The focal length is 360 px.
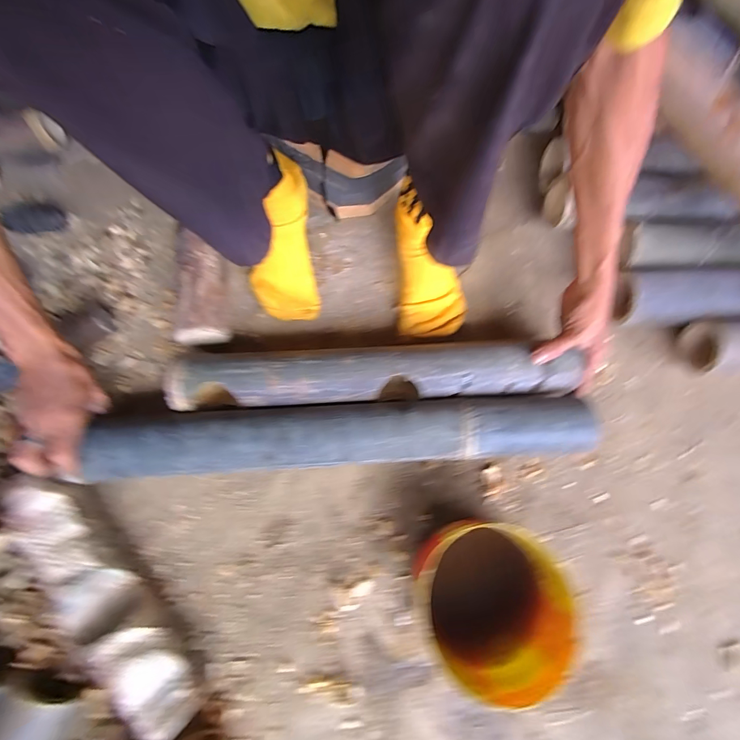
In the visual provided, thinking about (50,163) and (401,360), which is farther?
(50,163)

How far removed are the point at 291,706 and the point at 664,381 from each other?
2.041 ft

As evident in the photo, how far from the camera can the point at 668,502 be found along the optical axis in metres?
0.457

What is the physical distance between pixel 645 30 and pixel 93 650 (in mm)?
628

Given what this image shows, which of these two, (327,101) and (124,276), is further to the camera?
(124,276)

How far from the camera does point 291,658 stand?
0.412 meters

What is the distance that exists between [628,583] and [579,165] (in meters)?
0.474

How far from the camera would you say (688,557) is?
1.419 feet

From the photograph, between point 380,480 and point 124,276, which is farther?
point 124,276

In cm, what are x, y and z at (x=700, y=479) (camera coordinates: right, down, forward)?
(42.8, 14.2, 46.5)

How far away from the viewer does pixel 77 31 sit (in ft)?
0.587

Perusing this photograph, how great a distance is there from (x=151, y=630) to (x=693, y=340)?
74.5 centimetres

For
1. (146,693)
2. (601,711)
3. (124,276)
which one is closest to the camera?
(146,693)

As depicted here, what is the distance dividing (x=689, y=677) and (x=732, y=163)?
574mm

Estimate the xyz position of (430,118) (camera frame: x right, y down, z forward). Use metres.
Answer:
(0.037, -0.153, 0.222)

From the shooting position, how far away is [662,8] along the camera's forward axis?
0.183 metres

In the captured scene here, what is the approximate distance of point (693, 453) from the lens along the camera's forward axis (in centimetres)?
47.5

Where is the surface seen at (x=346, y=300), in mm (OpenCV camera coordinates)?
(-34, -104, 547)

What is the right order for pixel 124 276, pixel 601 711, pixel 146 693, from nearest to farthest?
pixel 146 693, pixel 601 711, pixel 124 276

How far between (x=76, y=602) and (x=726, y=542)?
740 millimetres

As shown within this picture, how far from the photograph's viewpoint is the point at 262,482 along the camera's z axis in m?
0.471

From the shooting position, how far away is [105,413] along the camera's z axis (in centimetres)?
43.0

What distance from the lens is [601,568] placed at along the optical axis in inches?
17.30
